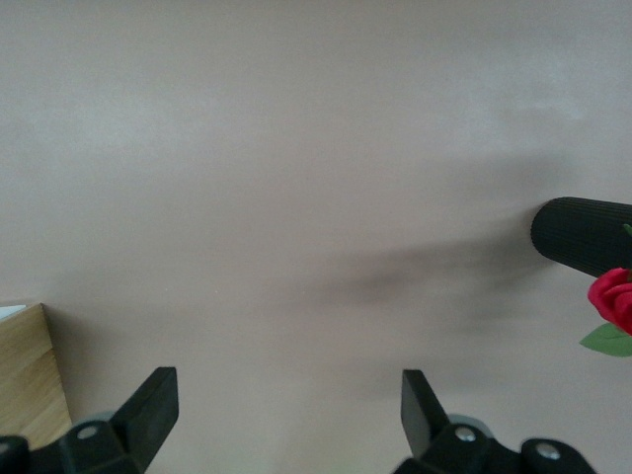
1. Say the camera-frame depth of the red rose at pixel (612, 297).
10.1 in
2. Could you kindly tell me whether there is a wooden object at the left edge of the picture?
Yes, there is a light wooden object at the left edge.
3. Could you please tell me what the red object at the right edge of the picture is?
A red rose
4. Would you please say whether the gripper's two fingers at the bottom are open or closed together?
Open, spread apart
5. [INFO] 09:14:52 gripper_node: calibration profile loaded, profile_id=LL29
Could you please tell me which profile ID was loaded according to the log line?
The loaded profile ID was LL29.
